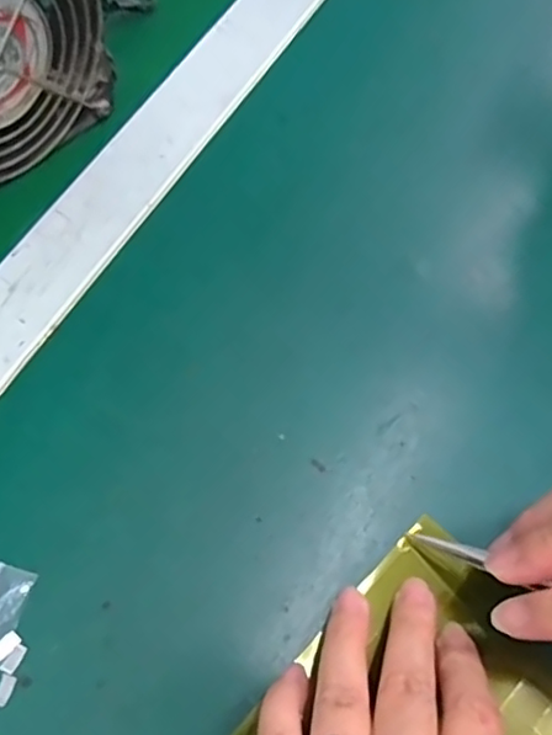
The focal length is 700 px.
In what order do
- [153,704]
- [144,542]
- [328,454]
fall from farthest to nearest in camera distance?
[328,454], [144,542], [153,704]

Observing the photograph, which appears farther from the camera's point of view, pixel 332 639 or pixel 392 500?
pixel 392 500

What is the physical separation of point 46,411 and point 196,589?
9.7 cm

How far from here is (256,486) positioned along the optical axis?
27.4cm

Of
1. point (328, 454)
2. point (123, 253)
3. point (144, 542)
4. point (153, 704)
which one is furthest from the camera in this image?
point (123, 253)

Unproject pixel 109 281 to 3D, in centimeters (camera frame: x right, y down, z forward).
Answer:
(-7.5, -3.7, 31.7)

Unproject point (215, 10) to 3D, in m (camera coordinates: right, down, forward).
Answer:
(-0.040, -0.216, 0.469)

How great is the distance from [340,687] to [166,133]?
10.84 inches

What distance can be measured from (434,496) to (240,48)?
0.264m

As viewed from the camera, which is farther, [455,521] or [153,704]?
[455,521]

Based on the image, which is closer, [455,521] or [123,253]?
[455,521]

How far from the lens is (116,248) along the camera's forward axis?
33.0 centimetres

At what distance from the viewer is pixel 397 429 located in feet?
0.961

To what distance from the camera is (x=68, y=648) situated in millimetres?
232

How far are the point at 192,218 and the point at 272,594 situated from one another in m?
0.180

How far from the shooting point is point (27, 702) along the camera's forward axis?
221mm

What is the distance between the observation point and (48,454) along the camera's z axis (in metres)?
0.272

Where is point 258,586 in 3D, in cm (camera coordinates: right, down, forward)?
(-0.7, 8.3, 25.3)

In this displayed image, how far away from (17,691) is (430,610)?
0.147m

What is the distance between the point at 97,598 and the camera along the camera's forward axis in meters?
0.243

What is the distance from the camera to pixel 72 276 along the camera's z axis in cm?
31.7

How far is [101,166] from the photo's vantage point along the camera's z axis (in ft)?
1.160

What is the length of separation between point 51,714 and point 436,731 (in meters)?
0.127
